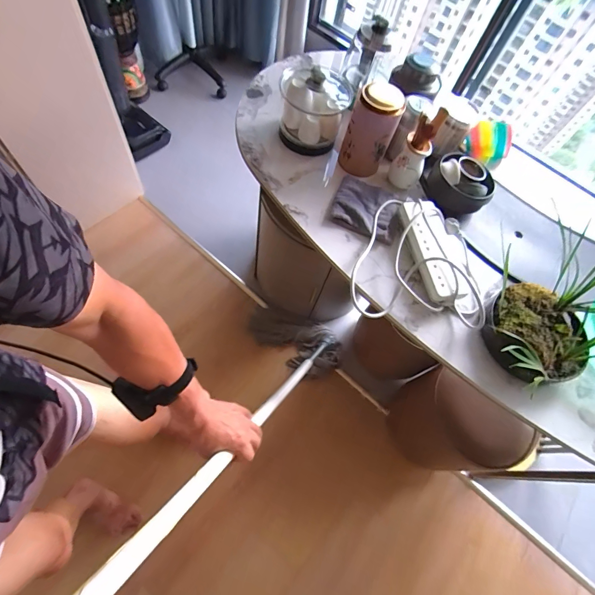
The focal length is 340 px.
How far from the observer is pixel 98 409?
59.5cm

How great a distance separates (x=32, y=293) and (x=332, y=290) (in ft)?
3.42

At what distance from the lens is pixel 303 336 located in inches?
52.36

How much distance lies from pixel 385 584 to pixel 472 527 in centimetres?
34.2

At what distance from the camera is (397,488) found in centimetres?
120.1

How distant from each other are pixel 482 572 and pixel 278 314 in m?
1.09

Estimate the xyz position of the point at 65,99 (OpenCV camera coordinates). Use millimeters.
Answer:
(-748, -639, 1101)

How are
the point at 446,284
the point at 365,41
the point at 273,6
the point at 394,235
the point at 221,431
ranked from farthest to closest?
1. the point at 273,6
2. the point at 365,41
3. the point at 394,235
4. the point at 446,284
5. the point at 221,431

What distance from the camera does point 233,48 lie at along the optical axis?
1818mm

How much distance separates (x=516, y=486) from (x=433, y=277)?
0.97 m

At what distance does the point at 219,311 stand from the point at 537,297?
1.05 m

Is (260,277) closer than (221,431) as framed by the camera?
No

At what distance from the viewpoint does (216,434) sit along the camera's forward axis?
0.53 meters

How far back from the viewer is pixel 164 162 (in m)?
1.69

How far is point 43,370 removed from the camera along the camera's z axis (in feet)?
1.65

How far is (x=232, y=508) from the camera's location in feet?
3.82

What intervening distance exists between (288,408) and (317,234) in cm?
80.5

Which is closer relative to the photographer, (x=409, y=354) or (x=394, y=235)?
(x=394, y=235)

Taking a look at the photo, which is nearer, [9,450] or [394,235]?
[9,450]

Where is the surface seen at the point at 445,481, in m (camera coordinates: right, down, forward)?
(0.519, 0.646, 1.193)

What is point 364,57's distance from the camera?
907 millimetres

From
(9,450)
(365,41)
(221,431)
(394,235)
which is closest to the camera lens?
(9,450)

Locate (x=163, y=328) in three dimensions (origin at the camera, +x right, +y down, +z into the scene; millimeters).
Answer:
(-178, 41, 451)
